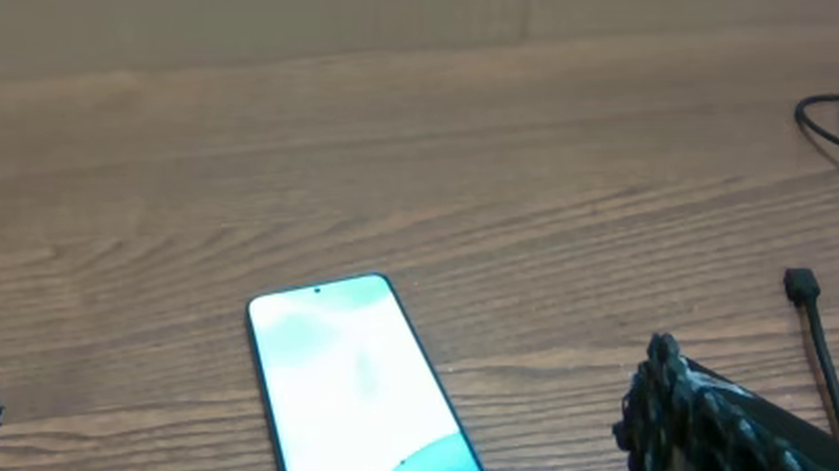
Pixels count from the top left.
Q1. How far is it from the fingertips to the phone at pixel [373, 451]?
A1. 0.194 metres

